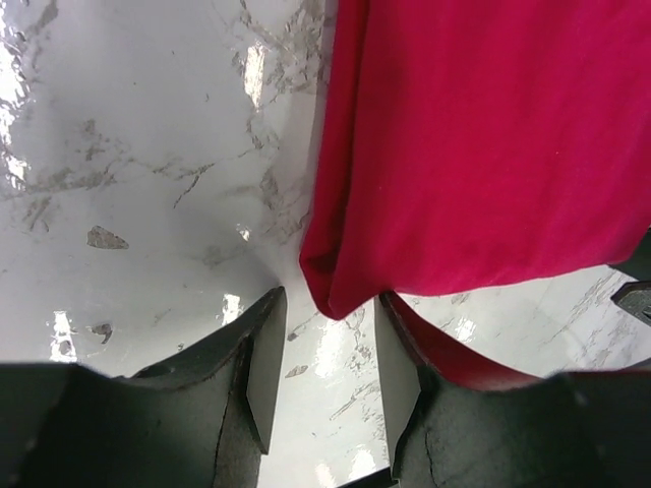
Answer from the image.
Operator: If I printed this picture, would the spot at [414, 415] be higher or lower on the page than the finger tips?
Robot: lower
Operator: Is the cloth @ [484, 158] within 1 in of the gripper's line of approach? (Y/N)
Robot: N
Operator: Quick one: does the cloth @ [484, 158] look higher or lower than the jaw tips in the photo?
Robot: higher
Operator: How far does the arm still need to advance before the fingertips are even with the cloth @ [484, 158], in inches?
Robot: ~1.4 in
